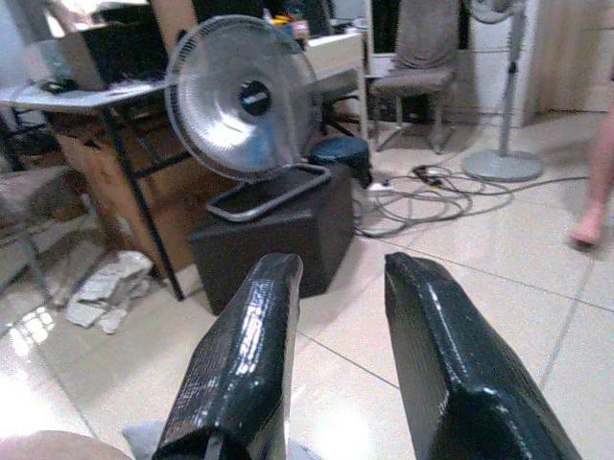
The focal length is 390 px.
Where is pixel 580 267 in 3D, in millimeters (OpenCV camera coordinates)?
(784, 113, 1141)

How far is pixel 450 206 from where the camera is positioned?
59.62 inches

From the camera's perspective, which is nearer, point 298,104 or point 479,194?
point 298,104

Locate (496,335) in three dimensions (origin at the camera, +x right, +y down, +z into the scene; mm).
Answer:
(32, 19, 69)

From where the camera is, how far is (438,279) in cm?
7.9

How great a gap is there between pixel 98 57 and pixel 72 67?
0.175 m

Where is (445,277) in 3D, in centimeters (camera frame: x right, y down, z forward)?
(2.8, 1.0, 8.3)

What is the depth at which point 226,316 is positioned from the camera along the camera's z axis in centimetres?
7.0

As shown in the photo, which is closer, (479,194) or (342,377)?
(342,377)

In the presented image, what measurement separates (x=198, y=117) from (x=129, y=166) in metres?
0.239

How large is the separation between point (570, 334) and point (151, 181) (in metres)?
1.232

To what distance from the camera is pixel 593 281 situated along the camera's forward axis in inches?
43.00

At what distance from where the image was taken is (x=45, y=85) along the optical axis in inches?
51.21

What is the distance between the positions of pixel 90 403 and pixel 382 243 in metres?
0.964

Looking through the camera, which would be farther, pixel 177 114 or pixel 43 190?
pixel 43 190

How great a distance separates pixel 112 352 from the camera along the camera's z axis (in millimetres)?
1091

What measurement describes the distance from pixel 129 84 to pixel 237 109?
373 millimetres

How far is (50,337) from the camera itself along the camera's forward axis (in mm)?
1172

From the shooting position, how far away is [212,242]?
103.4cm

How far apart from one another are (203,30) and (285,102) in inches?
10.49

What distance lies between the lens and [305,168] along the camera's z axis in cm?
126.7
